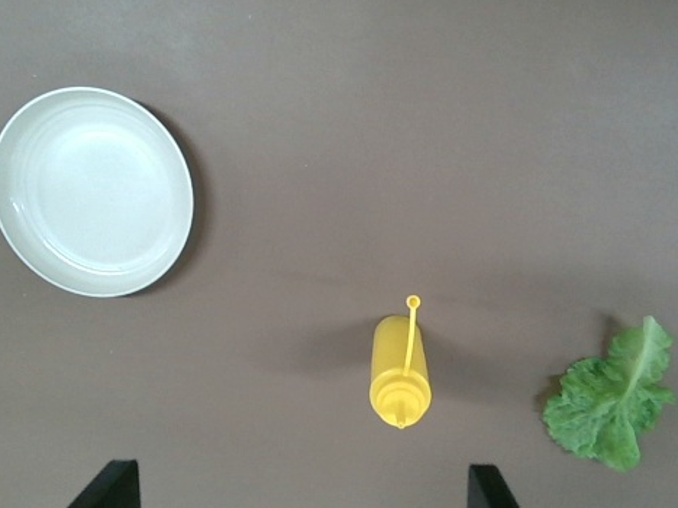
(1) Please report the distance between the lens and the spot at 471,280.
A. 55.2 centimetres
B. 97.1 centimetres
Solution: A.
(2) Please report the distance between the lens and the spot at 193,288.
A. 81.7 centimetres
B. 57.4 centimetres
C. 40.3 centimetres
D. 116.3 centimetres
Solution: B.
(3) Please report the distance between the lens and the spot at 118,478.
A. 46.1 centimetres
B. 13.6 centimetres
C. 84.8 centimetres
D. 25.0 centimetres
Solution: B.
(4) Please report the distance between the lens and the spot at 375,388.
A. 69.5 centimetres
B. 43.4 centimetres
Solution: B.
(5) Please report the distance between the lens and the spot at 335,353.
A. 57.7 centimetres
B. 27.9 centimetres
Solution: A.
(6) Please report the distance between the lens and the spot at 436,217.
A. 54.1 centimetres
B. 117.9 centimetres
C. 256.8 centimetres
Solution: A.
